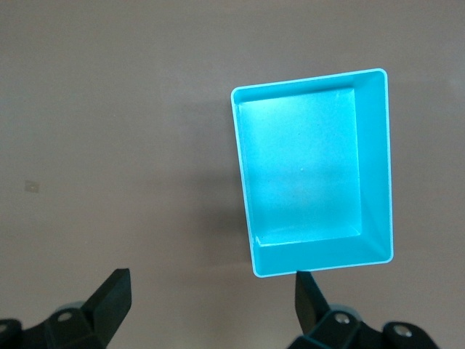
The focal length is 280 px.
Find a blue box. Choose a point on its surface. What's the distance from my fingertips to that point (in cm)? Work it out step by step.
Where the fingertips would meet: at (215, 278), depth ~ 16.4 cm
Blue box: at (312, 136), depth ~ 53.6 cm
Ahead = object depth - fingertip depth = 53.6 - 16.4 = 37.2 cm
Right of the fingertips ~ 16.1 cm
Down from the fingertips ~ -13.5 cm
Straight-line distance = sqrt(ahead**2 + right**2 + down**2) = sqrt(37.2**2 + 16.1**2 + (-13.5)**2) = 42.7 cm
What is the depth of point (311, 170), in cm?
54.8
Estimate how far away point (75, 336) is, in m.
0.095
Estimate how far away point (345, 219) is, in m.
0.565
